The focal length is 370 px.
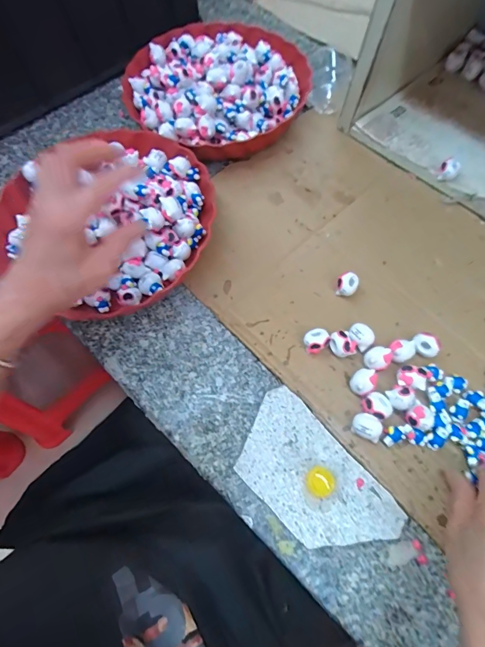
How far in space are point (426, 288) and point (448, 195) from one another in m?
0.133

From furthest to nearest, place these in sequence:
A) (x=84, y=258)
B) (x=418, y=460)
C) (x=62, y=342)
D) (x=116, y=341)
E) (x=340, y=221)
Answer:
(x=62, y=342), (x=340, y=221), (x=116, y=341), (x=418, y=460), (x=84, y=258)

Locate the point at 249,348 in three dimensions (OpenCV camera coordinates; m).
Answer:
(0.008, 0.026, 0.381)

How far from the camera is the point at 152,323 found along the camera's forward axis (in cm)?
40.3

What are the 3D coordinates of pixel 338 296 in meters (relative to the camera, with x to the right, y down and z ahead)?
(0.105, -0.029, 0.402)

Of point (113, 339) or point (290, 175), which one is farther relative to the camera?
point (290, 175)

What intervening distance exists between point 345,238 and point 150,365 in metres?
0.268

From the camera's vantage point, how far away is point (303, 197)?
0.463 m

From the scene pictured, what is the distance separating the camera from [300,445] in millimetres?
345

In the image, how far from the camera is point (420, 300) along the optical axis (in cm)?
40.2

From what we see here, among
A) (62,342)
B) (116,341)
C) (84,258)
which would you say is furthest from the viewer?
(62,342)

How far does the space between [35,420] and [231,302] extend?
0.807m

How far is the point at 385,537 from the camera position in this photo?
31.5 cm

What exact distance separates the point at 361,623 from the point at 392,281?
0.320 metres

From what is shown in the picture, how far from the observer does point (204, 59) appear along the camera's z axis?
1.534 ft

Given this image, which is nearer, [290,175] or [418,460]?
[418,460]

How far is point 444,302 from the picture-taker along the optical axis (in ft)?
1.311

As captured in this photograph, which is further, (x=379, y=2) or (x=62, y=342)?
(x=62, y=342)

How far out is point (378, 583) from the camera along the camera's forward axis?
12.13 inches

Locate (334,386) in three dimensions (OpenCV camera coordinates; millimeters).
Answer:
(92, 63, 365)

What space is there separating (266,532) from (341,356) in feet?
0.573

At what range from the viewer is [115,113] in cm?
52.9

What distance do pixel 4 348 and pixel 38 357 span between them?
3.715ft
